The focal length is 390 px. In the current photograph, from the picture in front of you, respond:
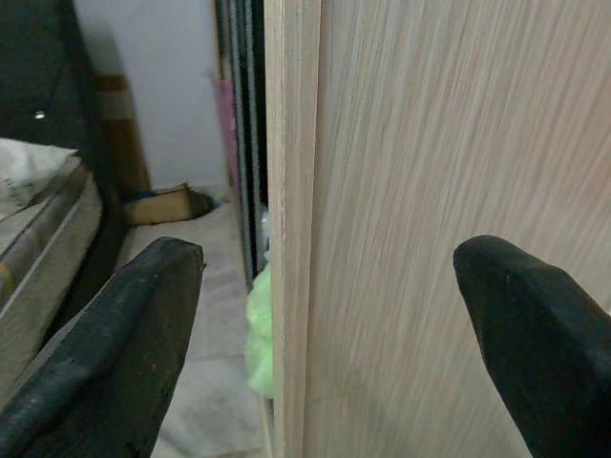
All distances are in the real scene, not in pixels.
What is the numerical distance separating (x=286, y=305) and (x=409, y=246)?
7.7 cm

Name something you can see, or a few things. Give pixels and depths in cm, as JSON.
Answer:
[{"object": "light wooden panel", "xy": [420, 192], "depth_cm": 20.1}]

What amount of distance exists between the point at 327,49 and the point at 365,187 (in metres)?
0.067

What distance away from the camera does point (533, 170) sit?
209mm

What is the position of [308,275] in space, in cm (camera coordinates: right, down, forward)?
(0.2, 2.8, 21.3)

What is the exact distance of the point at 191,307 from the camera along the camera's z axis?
3.61 inches

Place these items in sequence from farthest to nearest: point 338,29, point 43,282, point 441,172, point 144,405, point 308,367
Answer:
point 43,282 → point 308,367 → point 441,172 → point 338,29 → point 144,405

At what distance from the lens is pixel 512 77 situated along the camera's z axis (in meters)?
0.180

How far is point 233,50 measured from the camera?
90.7 cm

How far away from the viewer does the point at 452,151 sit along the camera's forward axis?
0.193 m

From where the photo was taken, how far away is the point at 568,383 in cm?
6.2

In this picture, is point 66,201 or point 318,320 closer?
point 318,320

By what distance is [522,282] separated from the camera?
0.073 metres

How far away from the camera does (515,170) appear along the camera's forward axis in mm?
206

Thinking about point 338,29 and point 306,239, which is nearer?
point 338,29

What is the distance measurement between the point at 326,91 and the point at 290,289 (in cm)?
10.8

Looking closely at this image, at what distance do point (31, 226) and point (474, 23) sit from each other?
1.068 meters

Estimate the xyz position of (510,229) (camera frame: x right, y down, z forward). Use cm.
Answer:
(12.0, 0.3, 22.5)
